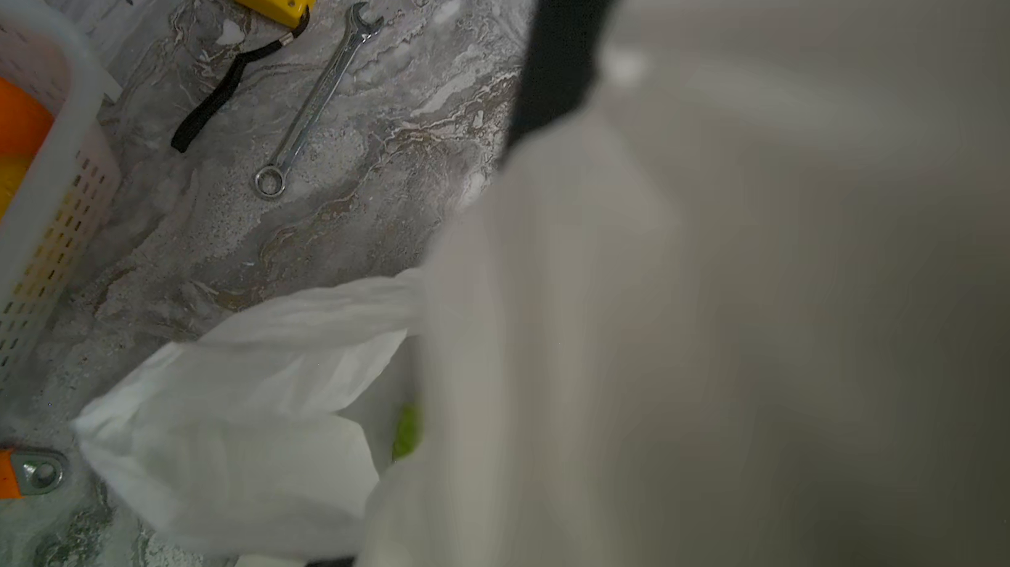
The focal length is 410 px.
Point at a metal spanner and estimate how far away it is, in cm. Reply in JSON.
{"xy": [268, 185], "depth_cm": 31.5}
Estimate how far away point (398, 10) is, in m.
0.352
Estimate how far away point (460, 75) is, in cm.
35.7
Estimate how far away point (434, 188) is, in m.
0.341
